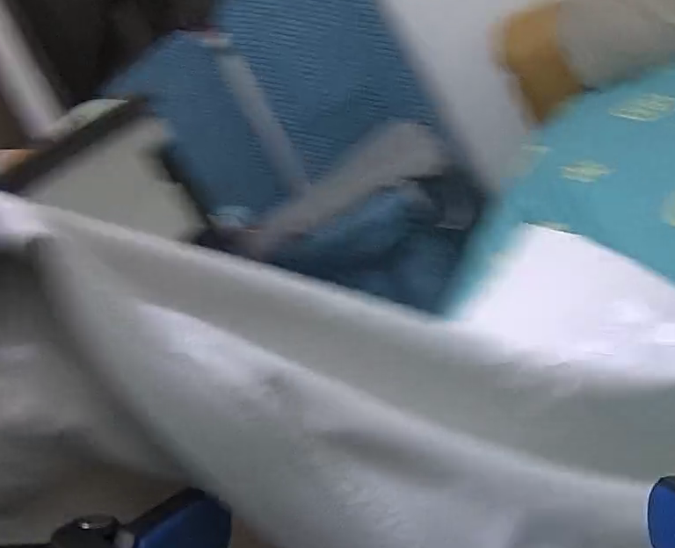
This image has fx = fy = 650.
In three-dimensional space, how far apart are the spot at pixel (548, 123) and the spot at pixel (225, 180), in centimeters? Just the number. 81.9
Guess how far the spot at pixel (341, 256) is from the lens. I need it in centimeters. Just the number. 113.6
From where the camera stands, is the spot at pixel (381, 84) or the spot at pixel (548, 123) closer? spot at pixel (548, 123)
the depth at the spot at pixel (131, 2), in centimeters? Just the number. 171.7
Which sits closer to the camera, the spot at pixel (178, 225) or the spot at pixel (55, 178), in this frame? spot at pixel (55, 178)
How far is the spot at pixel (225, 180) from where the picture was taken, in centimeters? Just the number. 163.1
